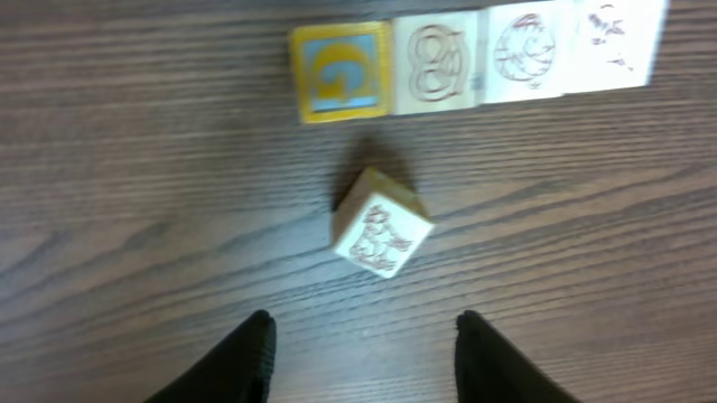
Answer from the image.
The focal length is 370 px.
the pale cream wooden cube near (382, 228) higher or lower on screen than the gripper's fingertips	higher
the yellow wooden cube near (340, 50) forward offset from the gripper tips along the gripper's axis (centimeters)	5.1
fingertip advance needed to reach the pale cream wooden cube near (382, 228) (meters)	0.050
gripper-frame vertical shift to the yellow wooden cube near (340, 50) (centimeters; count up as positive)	6.5
